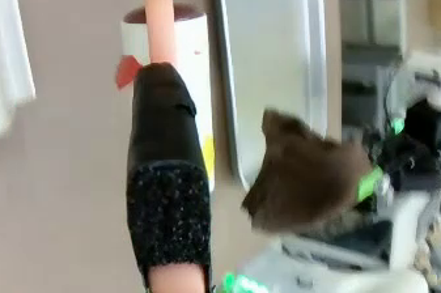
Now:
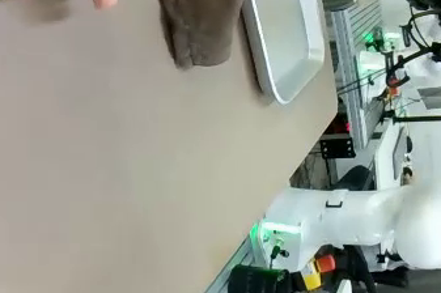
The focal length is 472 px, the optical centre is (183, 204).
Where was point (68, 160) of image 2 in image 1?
[8, 242]
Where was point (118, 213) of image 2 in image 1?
[50, 284]
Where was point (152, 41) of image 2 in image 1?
[109, 138]
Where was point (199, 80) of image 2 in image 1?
hidden
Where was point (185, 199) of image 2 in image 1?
[123, 273]
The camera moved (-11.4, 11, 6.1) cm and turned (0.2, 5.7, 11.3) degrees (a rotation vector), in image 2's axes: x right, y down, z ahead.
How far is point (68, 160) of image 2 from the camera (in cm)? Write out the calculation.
Same point in image 1: (8, 242)
Lens distortion: too large to triangulate
Depth by eye ≈ 35.8 cm
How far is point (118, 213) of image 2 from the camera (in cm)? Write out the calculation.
Same point in image 1: (50, 284)
Lens distortion: too large to triangulate
Depth by eye ≈ 41.0 cm
